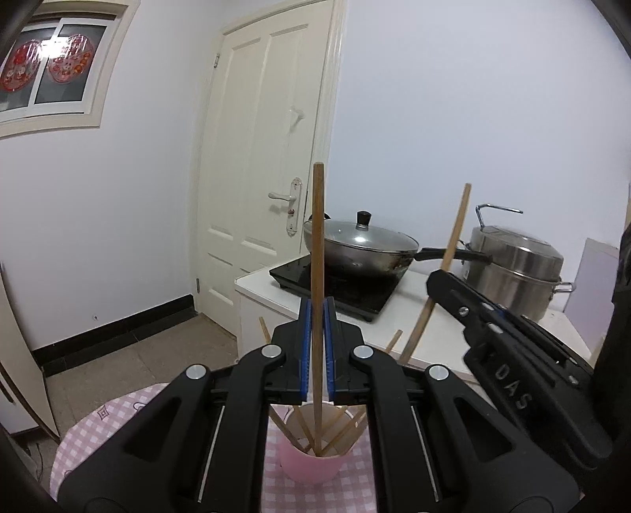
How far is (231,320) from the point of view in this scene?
4.708 feet

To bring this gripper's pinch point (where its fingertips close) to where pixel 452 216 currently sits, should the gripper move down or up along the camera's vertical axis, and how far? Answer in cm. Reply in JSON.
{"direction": "up", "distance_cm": 12.5}

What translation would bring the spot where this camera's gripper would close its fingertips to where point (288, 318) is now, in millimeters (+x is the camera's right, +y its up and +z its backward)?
(-63, -125, -377)

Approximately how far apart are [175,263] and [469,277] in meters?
1.643

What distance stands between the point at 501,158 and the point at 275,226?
3.197ft

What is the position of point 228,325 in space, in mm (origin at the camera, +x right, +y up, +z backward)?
(-585, -537, -1463)

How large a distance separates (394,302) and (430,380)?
56.2 centimetres

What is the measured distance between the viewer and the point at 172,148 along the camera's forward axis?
4.036ft

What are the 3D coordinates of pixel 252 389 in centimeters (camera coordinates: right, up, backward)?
(-1.9, -4.3, -6.1)

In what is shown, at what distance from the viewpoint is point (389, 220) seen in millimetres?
845

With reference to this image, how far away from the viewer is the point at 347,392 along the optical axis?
6.5 centimetres

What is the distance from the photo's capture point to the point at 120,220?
1050 millimetres

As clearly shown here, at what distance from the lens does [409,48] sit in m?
0.662

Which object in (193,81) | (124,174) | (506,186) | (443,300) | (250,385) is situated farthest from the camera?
(193,81)

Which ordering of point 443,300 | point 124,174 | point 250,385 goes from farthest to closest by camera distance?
1. point 124,174
2. point 443,300
3. point 250,385

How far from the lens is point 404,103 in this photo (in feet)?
2.409

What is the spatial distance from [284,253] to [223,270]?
0.498 metres

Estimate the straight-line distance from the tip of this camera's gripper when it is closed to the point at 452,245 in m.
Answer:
0.095

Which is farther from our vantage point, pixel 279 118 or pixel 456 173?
pixel 279 118

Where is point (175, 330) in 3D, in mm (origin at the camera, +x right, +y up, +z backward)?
(-954, -578, -1360)

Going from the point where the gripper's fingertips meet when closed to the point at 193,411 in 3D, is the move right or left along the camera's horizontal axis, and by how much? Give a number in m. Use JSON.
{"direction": "left", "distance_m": 0.034}

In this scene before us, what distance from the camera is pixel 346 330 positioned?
9.4cm

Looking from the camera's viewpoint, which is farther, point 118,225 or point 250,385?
point 118,225

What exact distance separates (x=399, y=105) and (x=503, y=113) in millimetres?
386

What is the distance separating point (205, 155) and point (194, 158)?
11.5cm

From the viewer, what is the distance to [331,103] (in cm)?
86.4

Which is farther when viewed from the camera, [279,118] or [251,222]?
[251,222]
